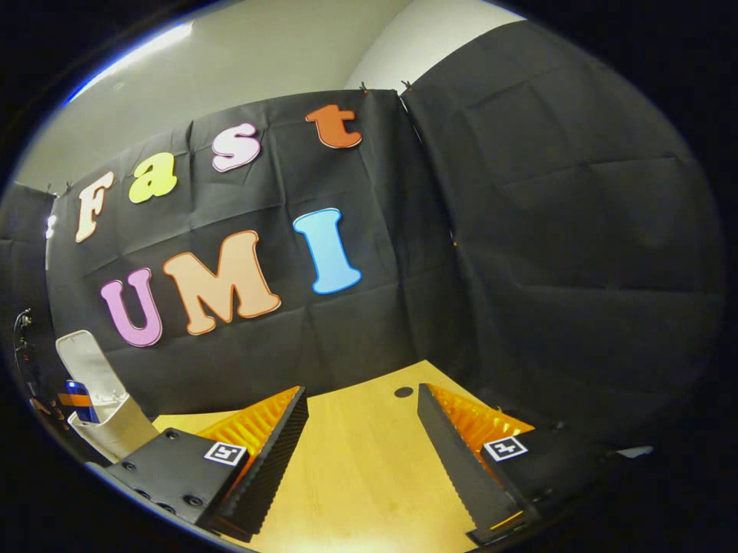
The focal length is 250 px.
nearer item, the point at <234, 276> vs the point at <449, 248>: point at <234, 276>
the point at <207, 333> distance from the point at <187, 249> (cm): 28.0
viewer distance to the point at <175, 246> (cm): 55.8
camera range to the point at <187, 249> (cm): 57.0
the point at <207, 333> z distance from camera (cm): 59.5
